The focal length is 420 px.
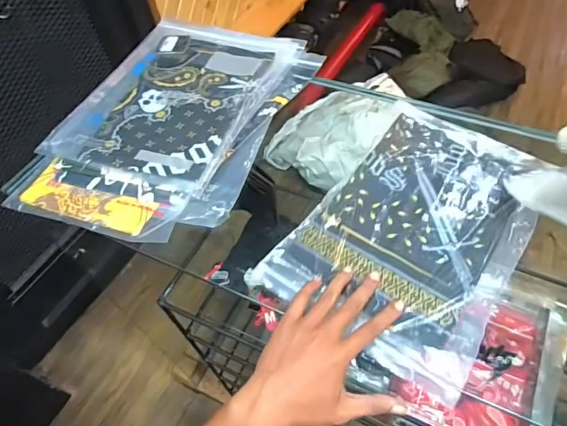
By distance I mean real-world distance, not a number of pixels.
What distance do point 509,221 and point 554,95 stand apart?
2212 mm

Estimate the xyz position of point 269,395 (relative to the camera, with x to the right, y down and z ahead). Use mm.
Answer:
(-13, 167, 386)

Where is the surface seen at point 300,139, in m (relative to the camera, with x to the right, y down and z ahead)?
(0.076, -0.326, 1.852)

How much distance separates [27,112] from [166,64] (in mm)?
738

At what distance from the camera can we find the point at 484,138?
568 mm

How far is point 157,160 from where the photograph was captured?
568 millimetres

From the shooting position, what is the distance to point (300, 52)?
70.3 centimetres

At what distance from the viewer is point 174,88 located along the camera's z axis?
66.3cm

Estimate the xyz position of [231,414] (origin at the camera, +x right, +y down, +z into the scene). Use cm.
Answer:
(-4.7, 18.5, 38.6)

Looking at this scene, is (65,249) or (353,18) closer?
(65,249)

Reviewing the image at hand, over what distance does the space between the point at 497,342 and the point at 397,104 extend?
50.0cm

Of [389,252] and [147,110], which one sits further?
[147,110]

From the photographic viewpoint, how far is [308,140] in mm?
1810

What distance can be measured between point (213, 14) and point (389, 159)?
4.608 feet

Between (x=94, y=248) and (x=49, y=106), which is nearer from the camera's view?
(x=49, y=106)

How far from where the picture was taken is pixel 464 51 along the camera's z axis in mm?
2396

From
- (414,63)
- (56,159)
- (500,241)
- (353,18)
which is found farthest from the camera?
(353,18)

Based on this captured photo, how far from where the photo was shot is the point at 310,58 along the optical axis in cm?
69.8

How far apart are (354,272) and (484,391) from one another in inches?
18.26

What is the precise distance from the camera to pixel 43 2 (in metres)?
1.125

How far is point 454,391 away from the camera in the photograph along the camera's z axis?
400mm

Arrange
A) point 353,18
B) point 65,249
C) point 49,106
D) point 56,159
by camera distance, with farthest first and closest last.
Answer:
point 353,18
point 65,249
point 49,106
point 56,159

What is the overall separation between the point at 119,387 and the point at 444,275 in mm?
1483
